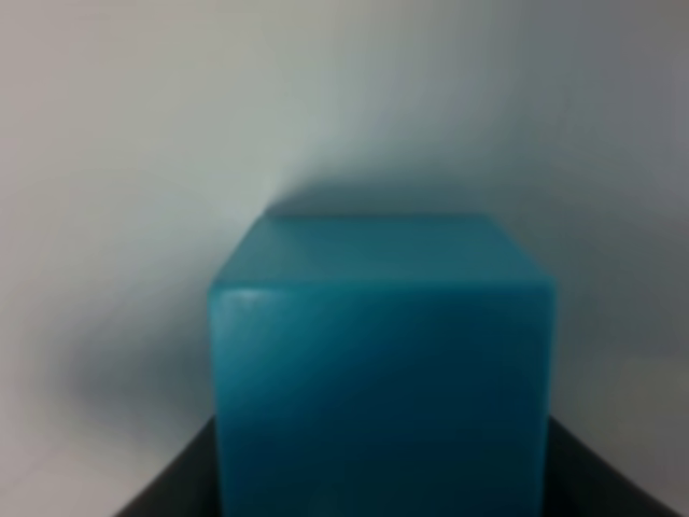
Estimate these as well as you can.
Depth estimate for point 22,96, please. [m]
0.114 m
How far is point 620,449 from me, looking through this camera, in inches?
4.0 in
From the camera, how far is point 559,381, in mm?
120 mm
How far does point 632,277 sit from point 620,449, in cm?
2.9 cm
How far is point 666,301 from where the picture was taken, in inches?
4.5 in
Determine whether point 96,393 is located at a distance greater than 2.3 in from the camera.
Yes
